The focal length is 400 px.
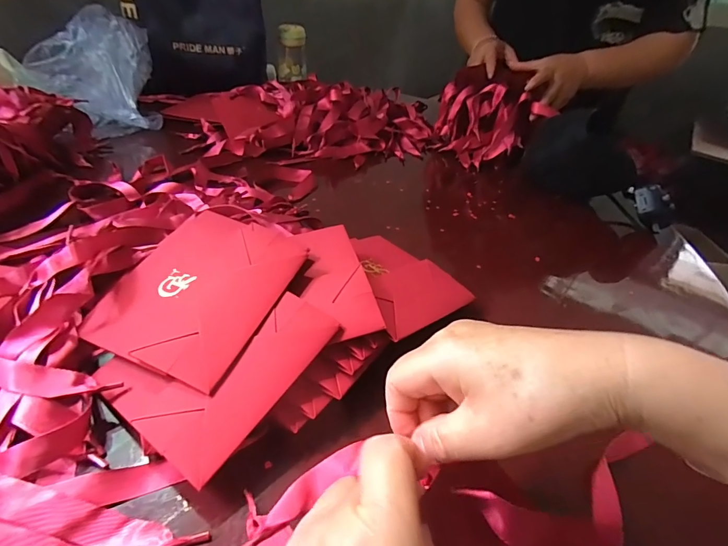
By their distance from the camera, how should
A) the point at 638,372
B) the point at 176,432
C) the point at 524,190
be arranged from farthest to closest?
the point at 524,190 → the point at 176,432 → the point at 638,372

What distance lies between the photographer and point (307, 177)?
626 millimetres

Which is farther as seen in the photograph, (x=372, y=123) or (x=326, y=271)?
(x=372, y=123)

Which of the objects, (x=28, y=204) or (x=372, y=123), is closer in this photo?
(x=28, y=204)

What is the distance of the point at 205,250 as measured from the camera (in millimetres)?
355

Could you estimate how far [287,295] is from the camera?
0.33 metres

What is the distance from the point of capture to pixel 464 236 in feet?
1.78

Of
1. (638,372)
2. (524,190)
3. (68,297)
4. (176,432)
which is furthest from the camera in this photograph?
(524,190)

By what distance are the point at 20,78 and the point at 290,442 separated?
89.9 cm

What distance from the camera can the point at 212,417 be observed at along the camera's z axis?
10.30 inches

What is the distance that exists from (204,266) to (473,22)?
1.03 metres

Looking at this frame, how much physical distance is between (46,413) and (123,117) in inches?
24.81

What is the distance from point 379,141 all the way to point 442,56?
6.195 ft

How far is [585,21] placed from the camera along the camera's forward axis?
795 millimetres

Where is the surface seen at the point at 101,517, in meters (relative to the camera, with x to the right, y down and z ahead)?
(-0.156, 0.146, 0.237)

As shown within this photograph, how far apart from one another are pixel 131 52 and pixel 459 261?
766mm

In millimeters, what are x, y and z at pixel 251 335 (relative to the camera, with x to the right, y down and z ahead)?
(-84, 47, 298)

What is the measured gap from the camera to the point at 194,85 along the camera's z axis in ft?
3.25

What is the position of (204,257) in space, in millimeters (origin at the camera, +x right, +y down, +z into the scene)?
(-140, -14, 351)

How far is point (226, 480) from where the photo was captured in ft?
0.86

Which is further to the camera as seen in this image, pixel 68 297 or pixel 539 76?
pixel 539 76

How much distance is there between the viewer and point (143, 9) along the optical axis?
868 mm

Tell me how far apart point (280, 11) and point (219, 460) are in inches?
74.45
